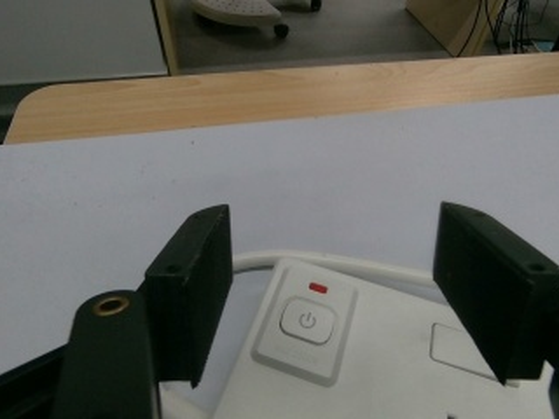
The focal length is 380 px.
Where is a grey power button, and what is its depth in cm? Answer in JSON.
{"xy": [304, 320], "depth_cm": 13.2}
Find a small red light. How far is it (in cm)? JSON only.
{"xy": [318, 287], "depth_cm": 14.1}
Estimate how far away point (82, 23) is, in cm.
114.5
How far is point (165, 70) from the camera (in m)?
1.307
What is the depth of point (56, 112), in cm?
27.2
